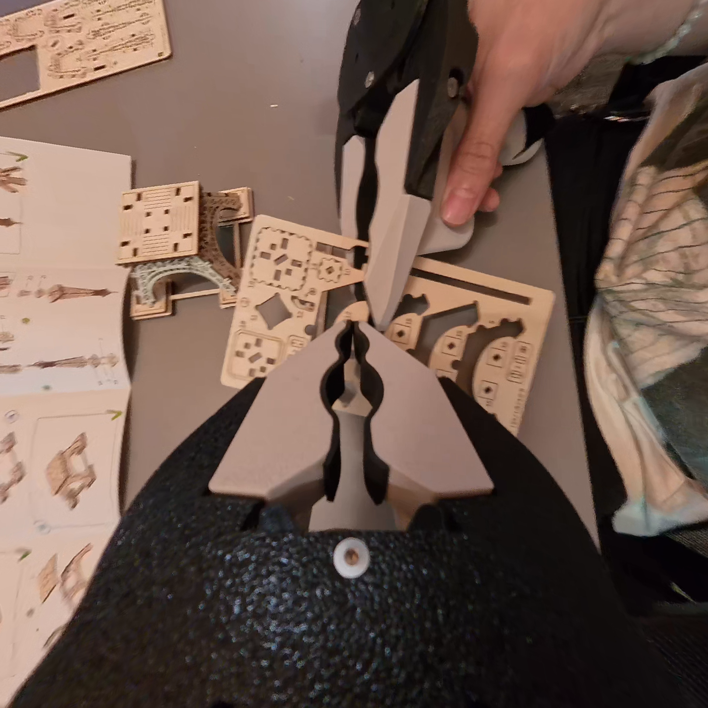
(1) What depth does the camera see the spot at (535, 531) at (inches)? Number only.
Solution: 2.3
(2) What depth would a depth sensor at the camera report for the spot at (662, 442) (inches)? Number only.
Solution: 8.7
(3) From the camera's point of view, which is nearer: the spot at (20, 653) or the spot at (49, 172)?
Solution: spot at (20, 653)
(4) Of the spot at (410, 443) and the spot at (138, 313), which lies nearer to the camera?
Solution: spot at (410, 443)
(5) Depth reading at the spot at (0, 186) (inches)? Number only.
Solution: 7.5
